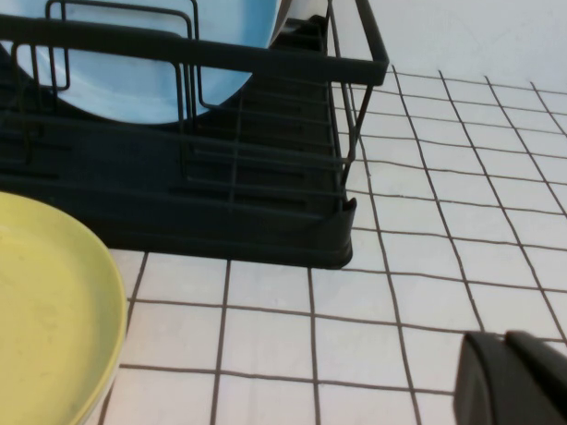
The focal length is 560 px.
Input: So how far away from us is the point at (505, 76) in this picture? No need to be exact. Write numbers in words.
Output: Twenty-five inches.
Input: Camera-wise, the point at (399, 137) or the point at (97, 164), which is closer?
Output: The point at (97, 164).
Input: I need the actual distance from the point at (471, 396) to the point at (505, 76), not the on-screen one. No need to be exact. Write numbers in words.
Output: Twenty-three inches.
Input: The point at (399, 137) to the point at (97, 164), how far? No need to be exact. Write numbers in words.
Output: Ten inches.
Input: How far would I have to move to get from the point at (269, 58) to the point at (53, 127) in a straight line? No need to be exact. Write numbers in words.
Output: Eight inches.
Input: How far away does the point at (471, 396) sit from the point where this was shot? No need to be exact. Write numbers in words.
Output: Four inches.
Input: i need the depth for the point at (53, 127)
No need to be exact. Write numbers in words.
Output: Sixteen inches.
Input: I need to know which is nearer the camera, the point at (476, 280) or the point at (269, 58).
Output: The point at (269, 58).
